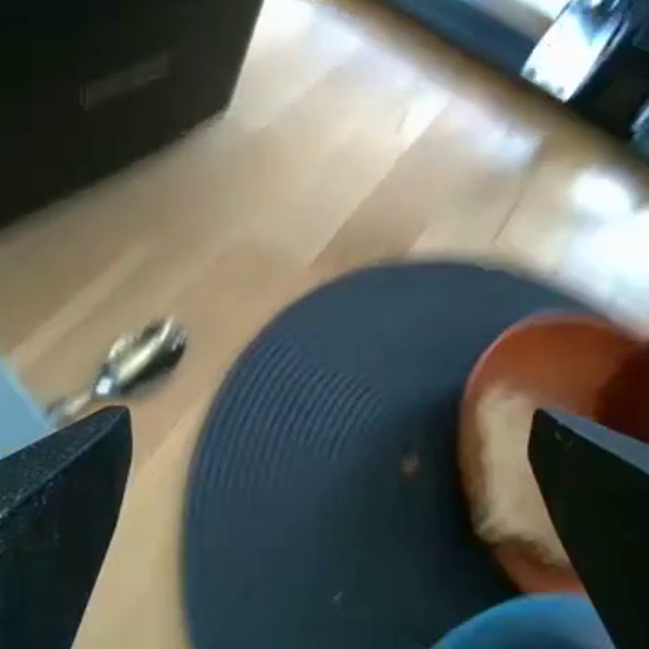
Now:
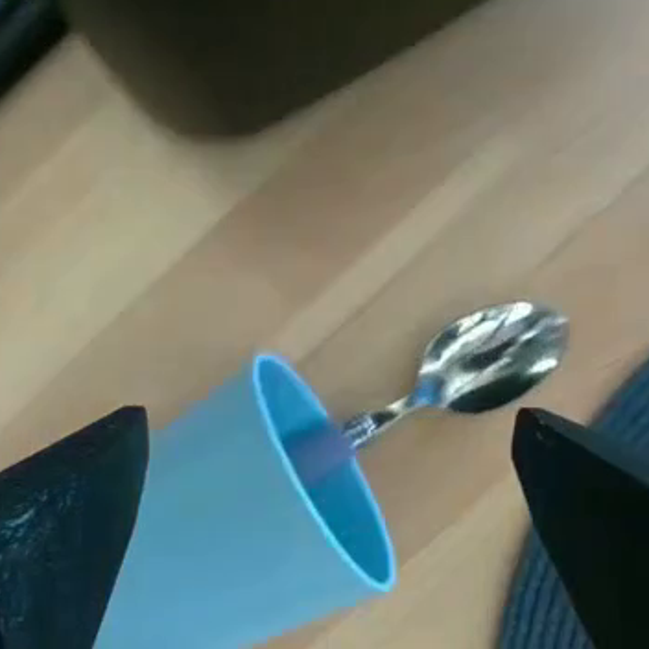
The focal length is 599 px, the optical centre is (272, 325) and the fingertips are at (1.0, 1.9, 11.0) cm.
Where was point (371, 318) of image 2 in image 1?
[63, 349]
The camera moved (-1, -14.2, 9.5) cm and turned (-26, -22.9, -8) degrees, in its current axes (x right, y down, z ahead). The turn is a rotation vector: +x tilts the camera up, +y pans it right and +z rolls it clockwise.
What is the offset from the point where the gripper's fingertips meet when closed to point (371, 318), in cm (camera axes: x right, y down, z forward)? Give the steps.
In image 1: (63, 349)
Lens distortion: small
With the camera's turn undone = (63, 349) rotated by (26, 22.9, 8) degrees = (325, 52)
Disparity in y = 52 - 318 = -266 px
Pixels from centre = 52 - 325 = -273 px
Depth = (focal length * move down - pixels from centre * move ahead) / disparity = (599 * (-14.2) - (-273) * 9.5) / (-266) = (-8505.8 - (-2593.5)) / (-266) = -5912.3 / (-266) = 22.2 cm
Right of the camera = (x - centre x) * depth / focal length = (371 - 272) * 22.2 / 599 = 3.7 cm
Down from the camera = (y - centre y) * depth / focal length = (318 - 325) * 22.2 / 599 = -0.3 cm
From the fingertips = (right, down, depth) - fingertips = (3.7, -0.3, 22.2) - (1.0, 1.9, 11.0) = (2.7, -2.2, 11.2) cm
Is that point where the fingertips would close? no
